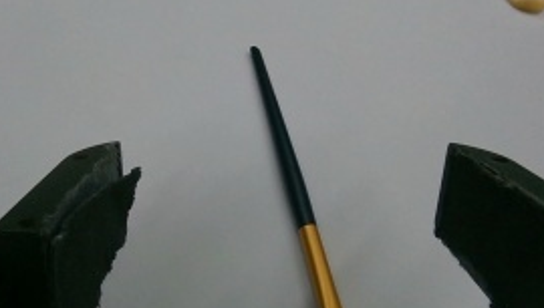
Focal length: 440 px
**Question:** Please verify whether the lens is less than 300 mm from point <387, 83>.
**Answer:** yes

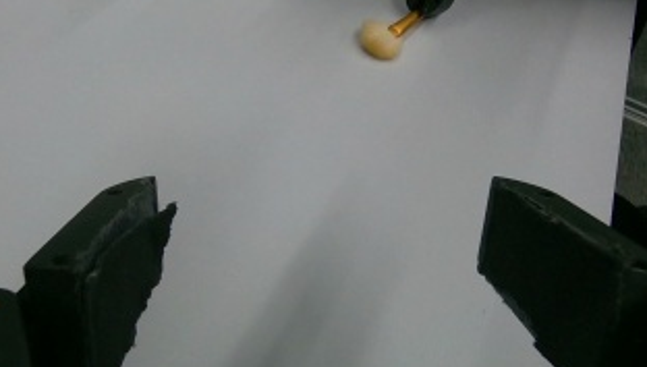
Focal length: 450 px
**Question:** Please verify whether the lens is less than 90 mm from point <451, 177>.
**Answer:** no

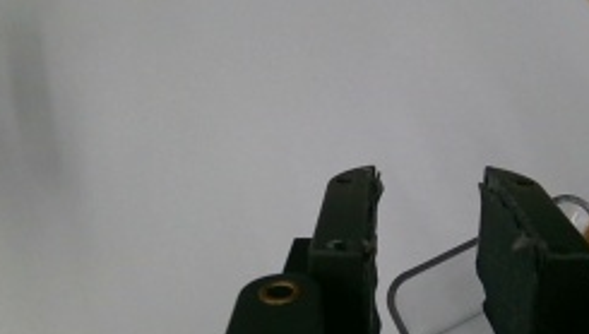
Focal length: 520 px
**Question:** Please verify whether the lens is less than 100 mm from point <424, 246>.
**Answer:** no

